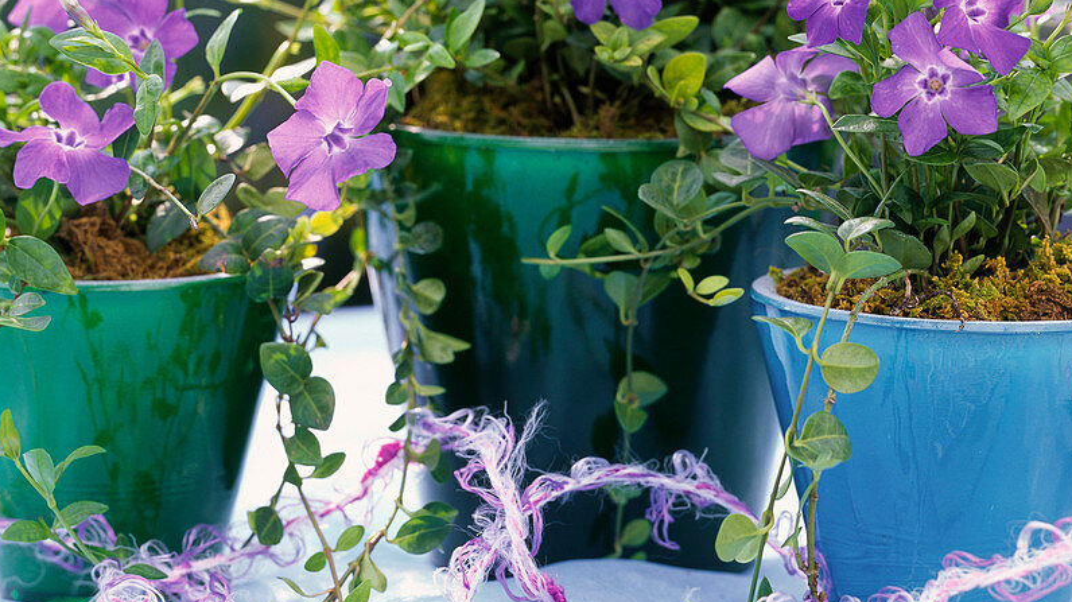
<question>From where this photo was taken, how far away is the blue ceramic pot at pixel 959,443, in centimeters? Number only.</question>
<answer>48.1</answer>
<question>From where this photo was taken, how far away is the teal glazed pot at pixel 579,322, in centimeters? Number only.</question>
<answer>55.3</answer>
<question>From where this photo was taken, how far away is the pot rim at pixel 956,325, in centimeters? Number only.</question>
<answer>47.4</answer>
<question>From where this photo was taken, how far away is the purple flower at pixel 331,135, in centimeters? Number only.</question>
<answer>50.0</answer>
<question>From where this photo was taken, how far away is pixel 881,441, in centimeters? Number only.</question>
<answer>48.5</answer>
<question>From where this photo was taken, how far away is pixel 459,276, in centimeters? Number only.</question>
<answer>56.3</answer>
